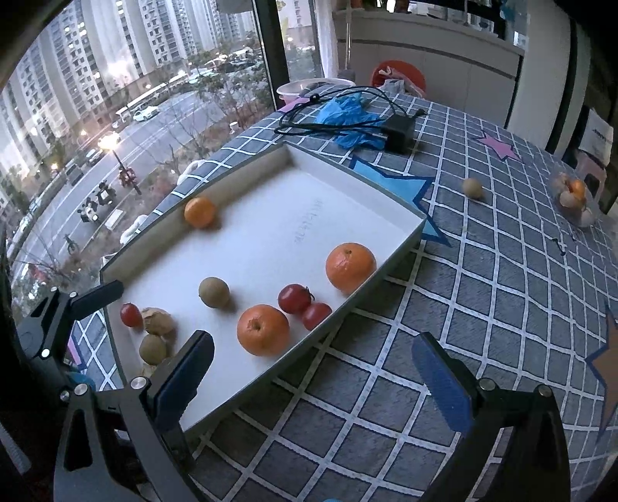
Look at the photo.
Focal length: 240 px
the table near (483, 309) farther than pixel (305, 416) by: 2.5 cm
depth at pixel (464, 281): 18.7 cm
pixel (329, 360) depth from viewpoint: 16.6 cm
range to pixel (410, 170): 27.8 cm
measured depth of pixel (472, 188): 23.2 cm
deeper object, pixel (424, 401) vs pixel (163, 163): Pixel (163, 163)
